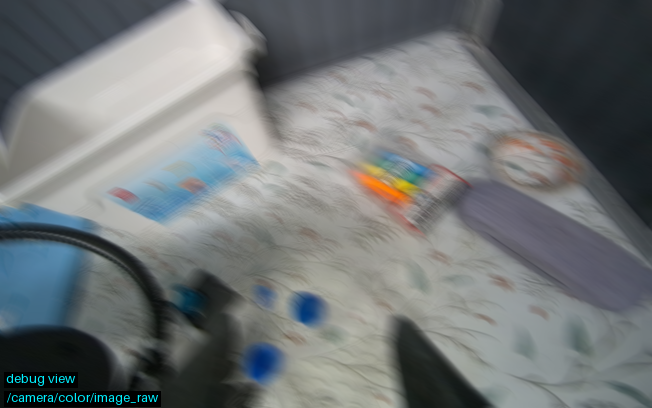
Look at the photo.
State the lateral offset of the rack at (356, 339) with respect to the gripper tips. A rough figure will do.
Right: 2 in
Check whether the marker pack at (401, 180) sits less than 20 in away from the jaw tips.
Yes
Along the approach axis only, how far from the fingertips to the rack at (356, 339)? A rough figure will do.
4 in
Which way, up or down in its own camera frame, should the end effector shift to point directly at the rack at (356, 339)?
Down
